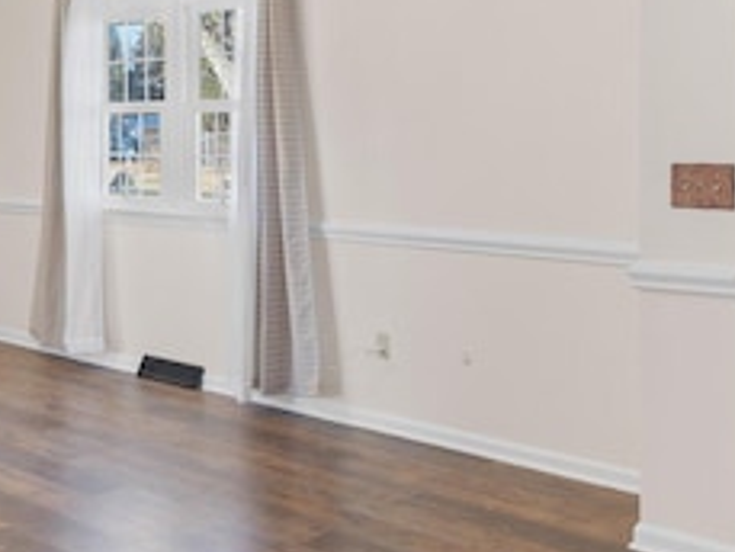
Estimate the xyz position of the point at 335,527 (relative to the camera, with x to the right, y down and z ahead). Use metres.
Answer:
(-0.13, 0.85, 3.78)

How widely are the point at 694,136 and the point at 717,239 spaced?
1.08ft

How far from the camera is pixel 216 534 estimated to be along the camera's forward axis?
3663mm

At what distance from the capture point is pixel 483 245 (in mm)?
4558

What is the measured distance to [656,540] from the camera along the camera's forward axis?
3.68 metres

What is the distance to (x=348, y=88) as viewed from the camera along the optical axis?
4910 mm

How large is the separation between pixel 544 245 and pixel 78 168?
2.90 m

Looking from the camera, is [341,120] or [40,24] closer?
[341,120]

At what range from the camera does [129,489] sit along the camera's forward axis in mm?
4052

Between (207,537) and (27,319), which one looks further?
(27,319)

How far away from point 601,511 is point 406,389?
1.10 meters

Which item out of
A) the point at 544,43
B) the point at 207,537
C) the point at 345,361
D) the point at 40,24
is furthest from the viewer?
the point at 40,24

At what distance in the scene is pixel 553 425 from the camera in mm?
4467

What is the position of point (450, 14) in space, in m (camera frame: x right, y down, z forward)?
(0.36, -1.15, 4.53)

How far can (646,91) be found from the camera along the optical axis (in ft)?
11.7

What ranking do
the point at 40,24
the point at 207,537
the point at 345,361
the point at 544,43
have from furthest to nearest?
the point at 40,24
the point at 345,361
the point at 544,43
the point at 207,537

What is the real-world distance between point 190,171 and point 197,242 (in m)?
0.40

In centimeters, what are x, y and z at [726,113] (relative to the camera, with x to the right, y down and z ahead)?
(110, -52, 343)

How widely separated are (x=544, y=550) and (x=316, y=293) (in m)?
1.81

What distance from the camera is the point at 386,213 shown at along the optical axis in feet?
16.0

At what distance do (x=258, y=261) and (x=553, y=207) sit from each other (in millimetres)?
1487

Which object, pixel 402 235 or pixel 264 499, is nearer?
pixel 264 499

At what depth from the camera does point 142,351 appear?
5.96 m
